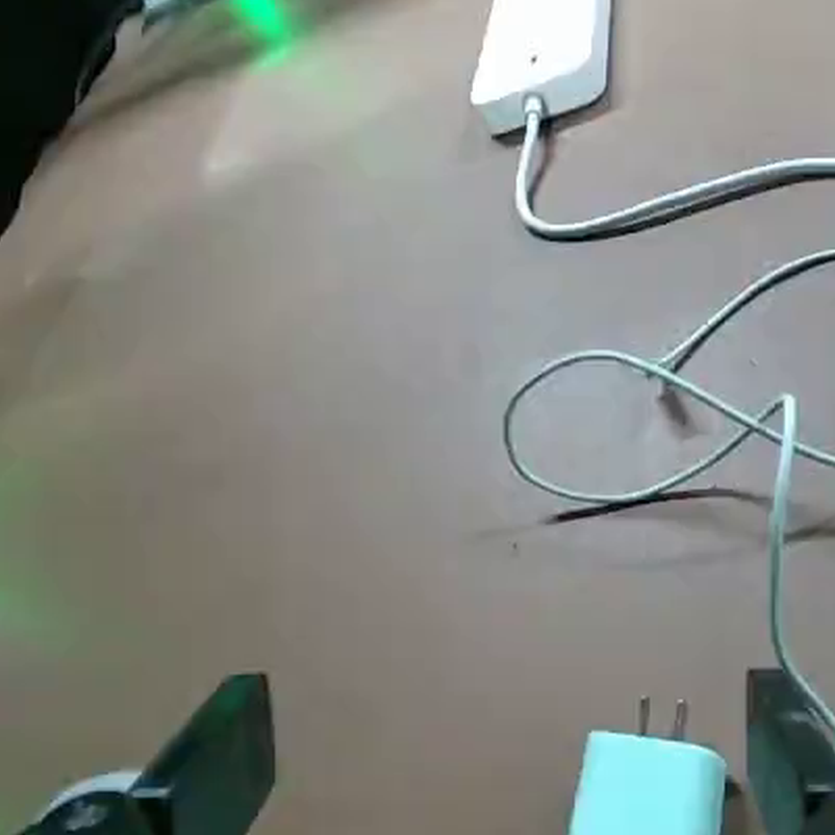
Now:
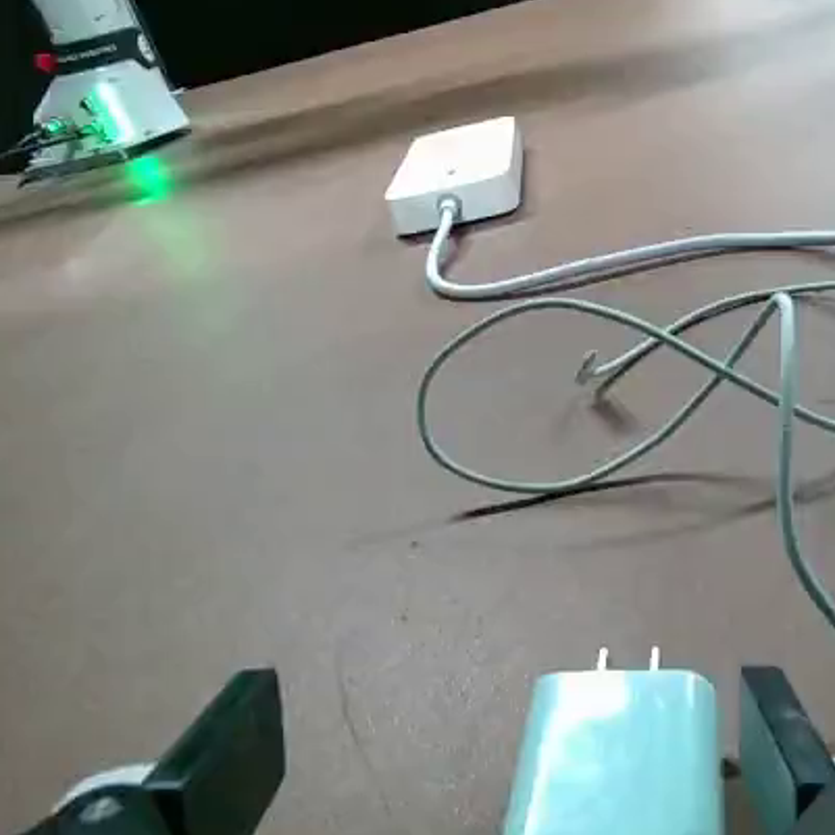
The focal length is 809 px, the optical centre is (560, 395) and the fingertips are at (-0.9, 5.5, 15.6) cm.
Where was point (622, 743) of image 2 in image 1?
[647, 804]
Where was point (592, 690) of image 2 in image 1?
[628, 752]
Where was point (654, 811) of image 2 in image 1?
out of view
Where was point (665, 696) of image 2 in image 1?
[681, 770]
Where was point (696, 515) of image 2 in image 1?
[740, 539]
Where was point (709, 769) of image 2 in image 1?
out of view
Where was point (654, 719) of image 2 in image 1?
[672, 789]
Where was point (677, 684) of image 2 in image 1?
[692, 759]
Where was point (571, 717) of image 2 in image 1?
[612, 776]
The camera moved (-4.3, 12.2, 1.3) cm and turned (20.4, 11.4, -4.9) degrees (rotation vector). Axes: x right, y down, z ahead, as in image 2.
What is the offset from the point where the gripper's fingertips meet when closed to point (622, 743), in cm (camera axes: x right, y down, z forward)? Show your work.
Match in image 1: (647, 804)
Lens distortion: small
With the camera's turn undone = (647, 804) rotated by (-20.4, -11.4, 4.9) degrees = (424, 1272)
Parallax in y = 1272 - 743 = 529 px
Pixels from centre = 1272 - 395 = 877 px
Depth = (focal length · move down - pixels from centre · move ahead) / parallax = (809 · 12.2 - 877 · 1.3) / 529 = (9869.8 - 1140.1) / 529 = 8729.7 / 529 = 16.5 cm
Right of the camera = (x - centre x) · depth / focal length = (622 - 560) · 16.5 / 809 = 1.3 cm
Down from the camera = (y - centre y) · depth / focal length = (743 - 395) · 16.5 / 809 = 7.1 cm
Offset = (right, down, depth) - fingertips = (1.3, 7.1, 16.5) - (-0.9, 5.5, 15.6) = (2.2, 1.6, 0.9) cm
Between the fingers? no
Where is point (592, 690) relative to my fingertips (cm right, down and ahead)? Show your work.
Match in image 1: (628, 752)
Lens distortion: small
With the camera's turn undone = (628, 752) rotated by (-20.4, -11.4, 4.9) degrees = (406, 1186)
Parallax in y = 1186 - 690 = 496 px
Pixels from centre = 1186 - 395 = 791 px
Depth = (focal length · move down - pixels from centre · move ahead) / parallax = (809 · 12.2 - 791 · 1.3) / 496 = (9869.8 - 1028.3) / 496 = 8841.5 / 496 = 17.8 cm
Right of the camera = (x - centre x) · depth / focal length = (592 - 560) · 17.8 / 809 = 0.7 cm
Down from the camera = (y - centre y) · depth / focal length = (690 - 395) · 17.8 / 809 = 6.5 cm
Offset = (right, down, depth) - fingertips = (0.7, 6.5, 17.8) - (-0.9, 5.5, 15.6) = (1.6, 1.0, 2.2) cm
Between the fingers? no
